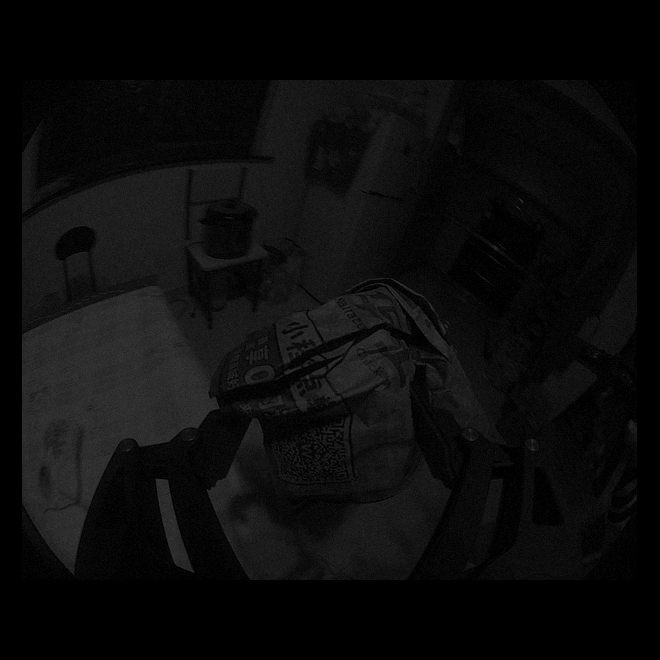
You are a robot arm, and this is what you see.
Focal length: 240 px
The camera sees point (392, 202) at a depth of 4.3 ft.
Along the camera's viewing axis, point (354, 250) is 4.6 ft out.
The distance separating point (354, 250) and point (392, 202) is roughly 1.3 ft.
